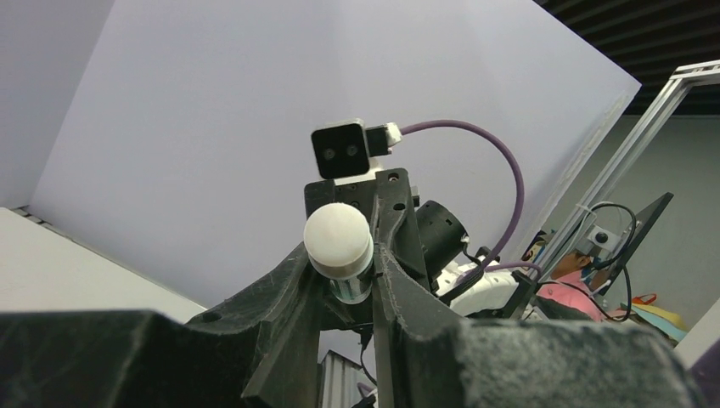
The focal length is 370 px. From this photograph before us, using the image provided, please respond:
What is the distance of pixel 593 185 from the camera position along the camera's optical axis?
0.76m

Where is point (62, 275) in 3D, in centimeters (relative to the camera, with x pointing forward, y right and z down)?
(65.2, -53.1, 12.1)

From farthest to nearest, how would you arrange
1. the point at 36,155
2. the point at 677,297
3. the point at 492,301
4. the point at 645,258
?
the point at 645,258, the point at 677,297, the point at 36,155, the point at 492,301

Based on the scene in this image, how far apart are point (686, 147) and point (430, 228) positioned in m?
3.77

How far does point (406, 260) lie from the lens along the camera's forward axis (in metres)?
0.23

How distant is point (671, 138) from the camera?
314.4 centimetres

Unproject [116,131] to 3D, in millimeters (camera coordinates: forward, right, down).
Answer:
(764, -507, -162)

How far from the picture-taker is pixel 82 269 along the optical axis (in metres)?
0.69

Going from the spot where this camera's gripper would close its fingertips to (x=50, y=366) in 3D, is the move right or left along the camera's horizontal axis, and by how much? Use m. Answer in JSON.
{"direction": "left", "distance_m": 0.021}

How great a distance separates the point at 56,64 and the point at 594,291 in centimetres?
106.5

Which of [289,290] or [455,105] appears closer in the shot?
[289,290]

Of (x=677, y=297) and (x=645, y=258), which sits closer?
(x=677, y=297)

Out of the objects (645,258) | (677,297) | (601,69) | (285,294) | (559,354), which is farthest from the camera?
(645,258)

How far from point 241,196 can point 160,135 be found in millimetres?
208

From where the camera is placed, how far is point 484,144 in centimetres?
83.5

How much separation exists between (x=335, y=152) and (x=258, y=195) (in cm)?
55.6

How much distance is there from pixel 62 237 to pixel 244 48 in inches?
21.01

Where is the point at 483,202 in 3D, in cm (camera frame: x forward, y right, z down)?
(86.9, 29.7, -1.4)

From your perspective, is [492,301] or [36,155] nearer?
[492,301]

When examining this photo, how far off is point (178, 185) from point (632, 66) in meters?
3.67

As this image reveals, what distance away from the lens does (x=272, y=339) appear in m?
0.07

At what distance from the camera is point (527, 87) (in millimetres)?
805

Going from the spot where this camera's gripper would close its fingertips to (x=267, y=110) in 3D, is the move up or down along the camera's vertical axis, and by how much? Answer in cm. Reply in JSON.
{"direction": "up", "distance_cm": 22.4}

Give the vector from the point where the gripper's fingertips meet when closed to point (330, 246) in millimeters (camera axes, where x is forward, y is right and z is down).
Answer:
(-52, -2, -7)

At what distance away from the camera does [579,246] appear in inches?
30.88

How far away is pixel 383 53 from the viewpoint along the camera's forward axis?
76.6cm

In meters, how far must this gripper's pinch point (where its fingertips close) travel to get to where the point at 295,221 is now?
0.69
